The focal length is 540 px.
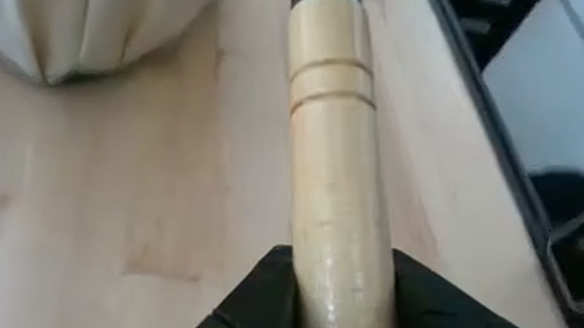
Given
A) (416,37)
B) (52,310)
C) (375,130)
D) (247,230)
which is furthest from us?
(416,37)

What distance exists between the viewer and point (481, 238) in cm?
33.1

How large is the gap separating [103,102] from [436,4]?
336mm

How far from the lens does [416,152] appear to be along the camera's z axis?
14.32 inches

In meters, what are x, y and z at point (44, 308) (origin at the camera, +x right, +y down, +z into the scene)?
(-0.102, 0.059, 0.218)

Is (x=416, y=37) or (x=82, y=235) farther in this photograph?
(x=416, y=37)

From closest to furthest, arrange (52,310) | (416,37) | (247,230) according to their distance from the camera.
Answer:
(52,310) → (247,230) → (416,37)

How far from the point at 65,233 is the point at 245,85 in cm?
15.2

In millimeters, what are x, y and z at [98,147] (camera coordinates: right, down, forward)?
(-100, -9, 280)

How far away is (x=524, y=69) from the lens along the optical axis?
205.8 centimetres

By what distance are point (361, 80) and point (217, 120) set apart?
0.223 metres

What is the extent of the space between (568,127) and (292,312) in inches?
81.51

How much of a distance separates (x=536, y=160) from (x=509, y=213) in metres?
1.506

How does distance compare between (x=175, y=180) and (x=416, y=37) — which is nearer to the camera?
(x=175, y=180)

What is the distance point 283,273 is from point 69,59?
0.749ft

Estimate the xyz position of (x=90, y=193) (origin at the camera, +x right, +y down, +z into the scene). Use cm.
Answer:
(-9.7, 1.5, 26.0)

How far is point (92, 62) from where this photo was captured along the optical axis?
0.931 feet

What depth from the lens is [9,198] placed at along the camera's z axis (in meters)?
0.244

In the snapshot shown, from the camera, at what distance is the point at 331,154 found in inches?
3.78

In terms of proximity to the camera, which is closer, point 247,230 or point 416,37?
point 247,230

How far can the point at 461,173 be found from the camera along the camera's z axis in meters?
0.366

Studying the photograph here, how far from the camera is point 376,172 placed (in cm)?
9.8

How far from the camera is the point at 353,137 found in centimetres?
9.8
